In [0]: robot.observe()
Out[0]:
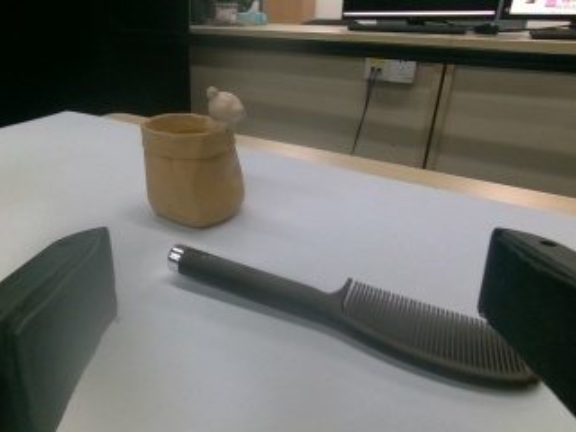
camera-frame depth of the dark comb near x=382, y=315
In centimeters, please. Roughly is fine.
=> Close to 23 centimeters.
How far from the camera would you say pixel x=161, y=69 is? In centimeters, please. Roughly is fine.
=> 141 centimeters from the camera.
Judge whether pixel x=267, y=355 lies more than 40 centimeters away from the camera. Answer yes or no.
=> no
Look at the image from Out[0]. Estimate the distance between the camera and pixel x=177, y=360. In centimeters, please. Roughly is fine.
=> Depth: 20 centimeters.
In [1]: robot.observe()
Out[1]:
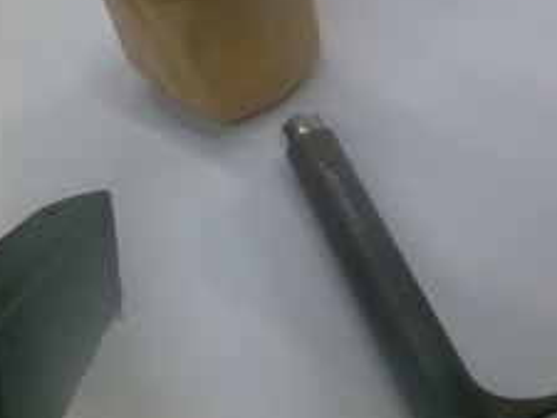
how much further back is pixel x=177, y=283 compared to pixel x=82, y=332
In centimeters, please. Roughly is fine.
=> By about 10 centimeters.
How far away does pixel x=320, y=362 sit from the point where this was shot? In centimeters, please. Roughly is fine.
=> Roughly 16 centimeters.
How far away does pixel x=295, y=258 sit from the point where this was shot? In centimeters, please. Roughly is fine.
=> Pixel x=295, y=258 sits about 18 centimeters away.
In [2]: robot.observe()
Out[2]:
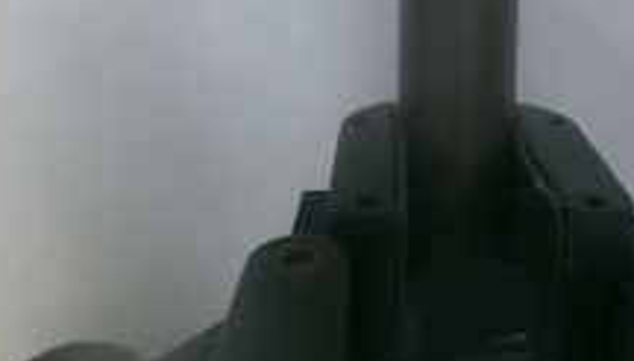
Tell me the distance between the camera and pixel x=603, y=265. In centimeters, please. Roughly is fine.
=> Around 7 centimeters.
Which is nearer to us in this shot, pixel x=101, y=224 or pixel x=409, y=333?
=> Pixel x=409, y=333, it seems.
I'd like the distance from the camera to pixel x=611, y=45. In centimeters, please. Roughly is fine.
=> Maybe 14 centimeters.
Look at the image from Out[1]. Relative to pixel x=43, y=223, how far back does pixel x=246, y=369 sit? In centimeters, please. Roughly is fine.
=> I'd say 8 centimeters.
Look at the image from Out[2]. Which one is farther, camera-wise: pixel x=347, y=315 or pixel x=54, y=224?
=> That's pixel x=54, y=224.
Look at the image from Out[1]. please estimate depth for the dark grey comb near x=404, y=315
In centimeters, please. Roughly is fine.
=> It's roughly 15 centimeters from the lens.
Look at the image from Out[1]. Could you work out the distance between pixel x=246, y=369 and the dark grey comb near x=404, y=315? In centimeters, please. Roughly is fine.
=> That's roughly 5 centimeters.
